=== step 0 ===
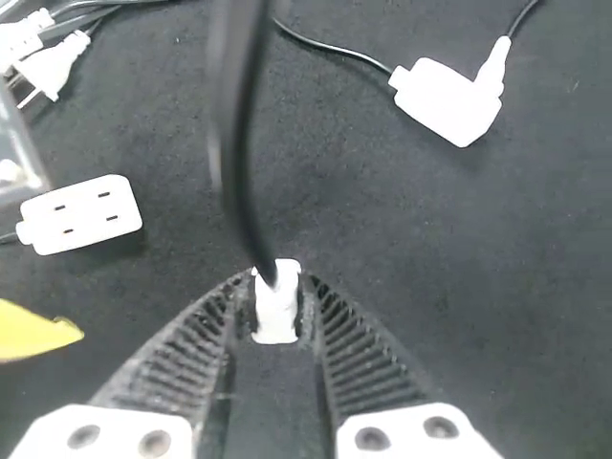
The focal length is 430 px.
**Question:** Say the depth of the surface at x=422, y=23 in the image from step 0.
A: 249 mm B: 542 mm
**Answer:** A: 249 mm

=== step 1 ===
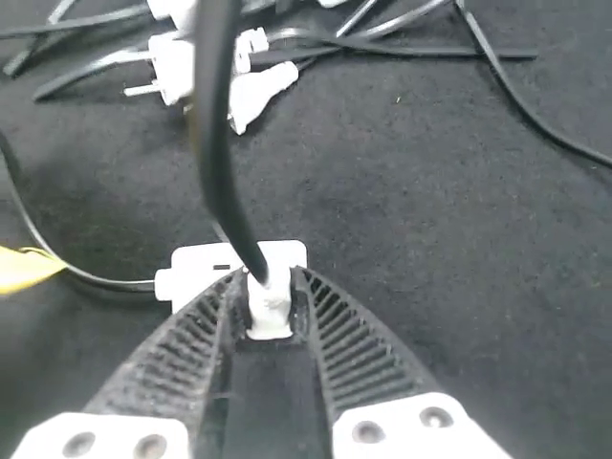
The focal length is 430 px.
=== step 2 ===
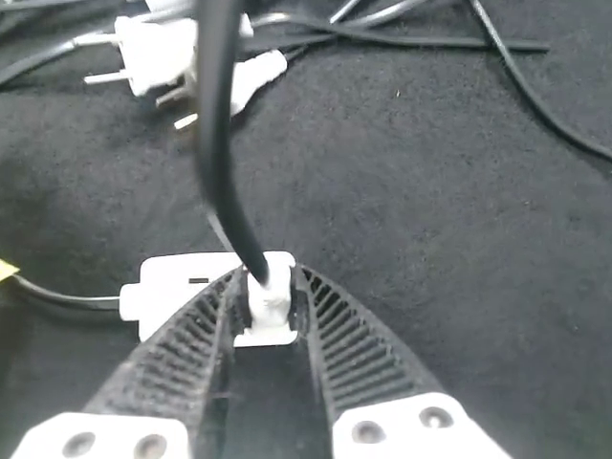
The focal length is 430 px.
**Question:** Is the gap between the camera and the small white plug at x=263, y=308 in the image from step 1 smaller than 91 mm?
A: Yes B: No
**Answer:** B: No

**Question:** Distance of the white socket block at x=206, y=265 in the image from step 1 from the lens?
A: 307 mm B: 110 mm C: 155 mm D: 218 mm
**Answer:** C: 155 mm

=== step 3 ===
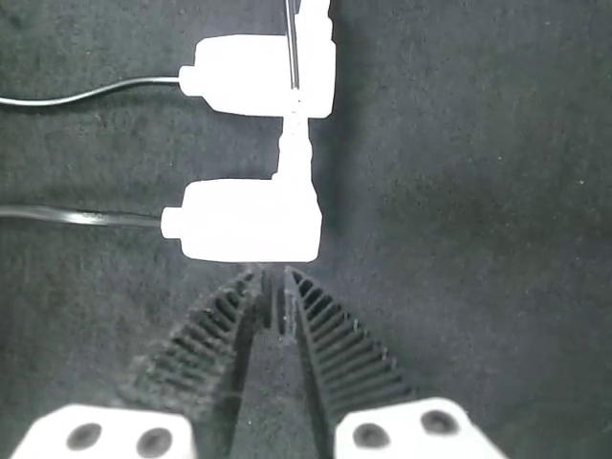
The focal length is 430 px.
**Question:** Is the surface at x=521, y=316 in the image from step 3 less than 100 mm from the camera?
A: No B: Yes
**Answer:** A: No

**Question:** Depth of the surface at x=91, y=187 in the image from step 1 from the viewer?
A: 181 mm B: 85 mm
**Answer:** A: 181 mm

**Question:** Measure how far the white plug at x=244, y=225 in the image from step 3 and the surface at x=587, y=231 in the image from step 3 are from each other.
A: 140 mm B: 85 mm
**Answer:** A: 140 mm

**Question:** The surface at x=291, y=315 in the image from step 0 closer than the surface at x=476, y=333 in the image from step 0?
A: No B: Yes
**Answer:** B: Yes

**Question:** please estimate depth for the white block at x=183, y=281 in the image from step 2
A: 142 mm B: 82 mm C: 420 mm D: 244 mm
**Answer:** A: 142 mm

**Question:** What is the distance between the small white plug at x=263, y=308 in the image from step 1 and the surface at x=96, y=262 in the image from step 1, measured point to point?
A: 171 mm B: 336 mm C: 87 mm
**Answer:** C: 87 mm

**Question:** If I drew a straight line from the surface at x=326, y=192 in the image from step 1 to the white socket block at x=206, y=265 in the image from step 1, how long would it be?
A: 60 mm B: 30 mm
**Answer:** A: 60 mm

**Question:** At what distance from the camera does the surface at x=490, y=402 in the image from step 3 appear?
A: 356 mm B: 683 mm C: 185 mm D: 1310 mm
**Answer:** C: 185 mm

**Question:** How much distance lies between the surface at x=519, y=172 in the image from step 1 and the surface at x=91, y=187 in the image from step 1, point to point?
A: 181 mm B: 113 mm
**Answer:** A: 181 mm

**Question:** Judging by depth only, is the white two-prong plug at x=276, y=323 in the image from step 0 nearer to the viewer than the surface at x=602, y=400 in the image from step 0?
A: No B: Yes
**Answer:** B: Yes

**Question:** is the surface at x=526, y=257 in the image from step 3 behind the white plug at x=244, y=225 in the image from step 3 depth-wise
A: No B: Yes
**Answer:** B: Yes

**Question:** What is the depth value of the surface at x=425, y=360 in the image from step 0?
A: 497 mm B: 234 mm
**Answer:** B: 234 mm

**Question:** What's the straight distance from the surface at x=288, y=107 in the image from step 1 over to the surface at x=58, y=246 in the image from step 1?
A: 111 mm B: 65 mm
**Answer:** A: 111 mm

